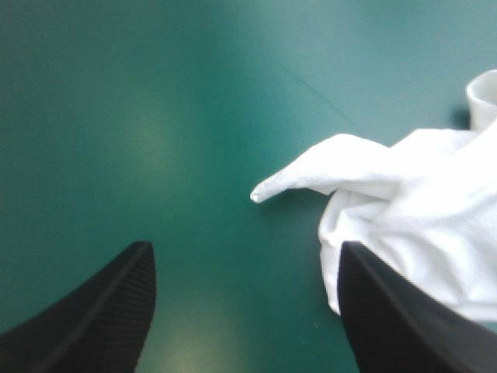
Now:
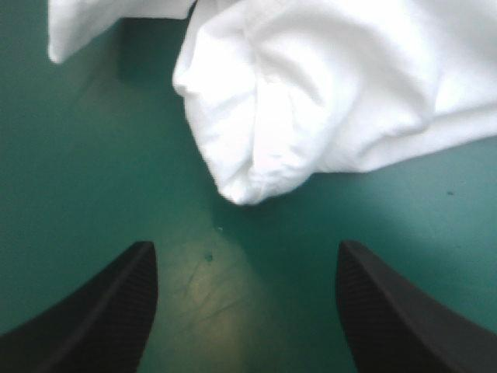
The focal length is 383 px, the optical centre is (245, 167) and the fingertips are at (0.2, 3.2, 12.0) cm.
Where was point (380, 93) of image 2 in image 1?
[439, 280]
